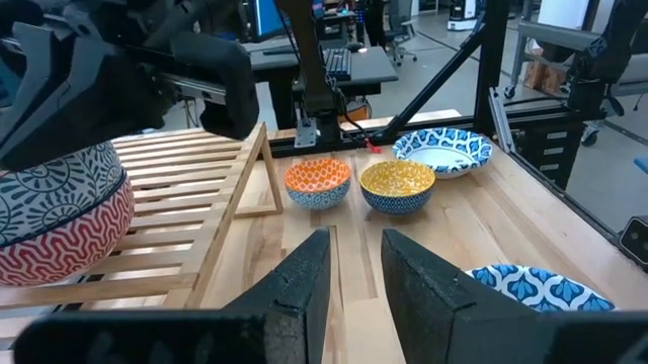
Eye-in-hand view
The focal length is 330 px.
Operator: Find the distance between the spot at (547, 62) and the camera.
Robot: Approx. 316.4 centimeters
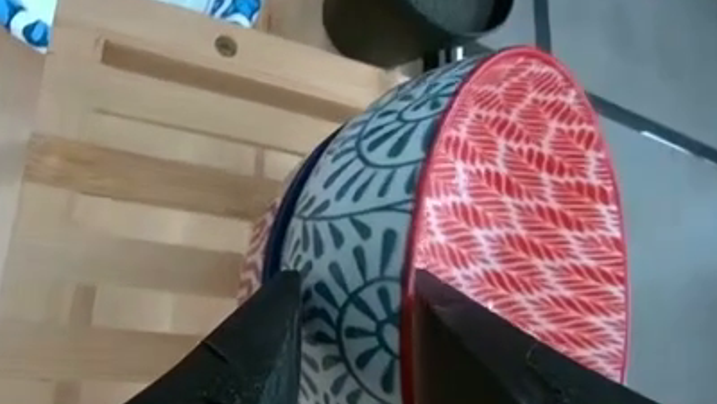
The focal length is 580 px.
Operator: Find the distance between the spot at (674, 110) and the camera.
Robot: Approx. 227.5 centimeters
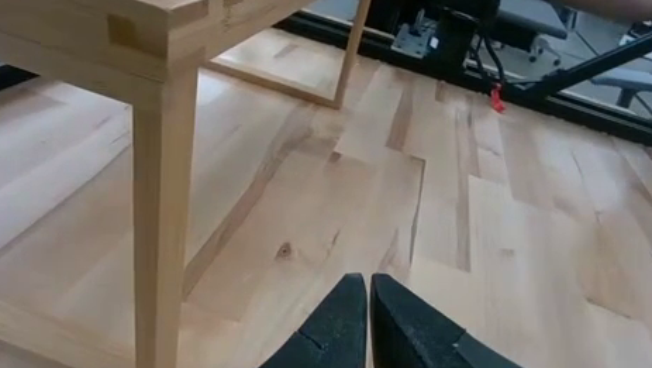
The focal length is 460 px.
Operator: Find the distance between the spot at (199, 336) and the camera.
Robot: Approx. 23.8 centimeters
